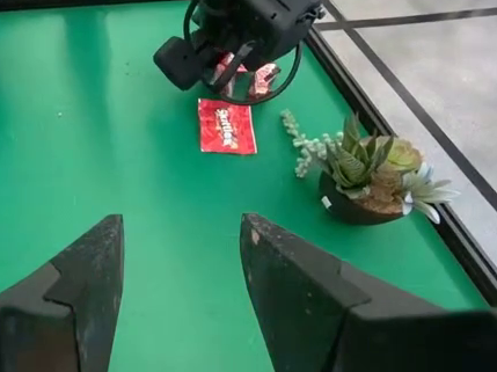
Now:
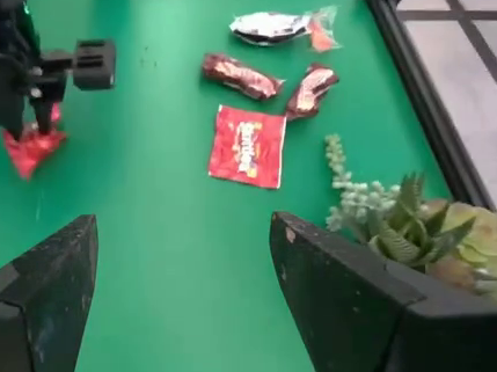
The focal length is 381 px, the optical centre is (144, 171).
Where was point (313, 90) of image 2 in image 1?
[265, 79]
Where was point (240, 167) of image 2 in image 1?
[224, 142]
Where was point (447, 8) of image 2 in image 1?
[334, 20]
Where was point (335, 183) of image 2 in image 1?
[295, 143]
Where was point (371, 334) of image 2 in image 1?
on the gripper
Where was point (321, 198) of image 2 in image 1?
[288, 156]
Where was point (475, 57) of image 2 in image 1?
[362, 56]
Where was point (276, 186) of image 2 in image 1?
[254, 151]
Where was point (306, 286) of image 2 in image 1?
on the gripper
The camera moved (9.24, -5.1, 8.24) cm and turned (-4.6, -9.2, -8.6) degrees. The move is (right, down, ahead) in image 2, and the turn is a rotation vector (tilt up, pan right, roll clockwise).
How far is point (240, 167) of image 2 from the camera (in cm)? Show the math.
Same point in image 1: (224, 142)
Lens distortion: small
Corrected for the turn = (224, 142) rotated by (4.6, 9.2, 8.6) degrees = (298, 127)
Parallax in x = 298 - 240 = 58 px
Pixels from centre = 298 - 144 = 154 px
Depth = (focal length * move right - pixels from centre * move ahead) / parallax = (381 * 9.24 - 154 * 8.24) / 58 = (3520.44 - 1268.96) / 58 = 2251.48 / 58 = 38.8 cm
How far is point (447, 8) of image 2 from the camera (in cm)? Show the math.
Same point in image 1: (334, 20)
Lens distortion: small
Corrected for the turn = (334, 20) rotated by (4.6, 9.2, 8.6) degrees = (454, 4)
Parallax in x = 454 - 447 = 7 px, too small to triangulate
Depth ~ 178.2 cm
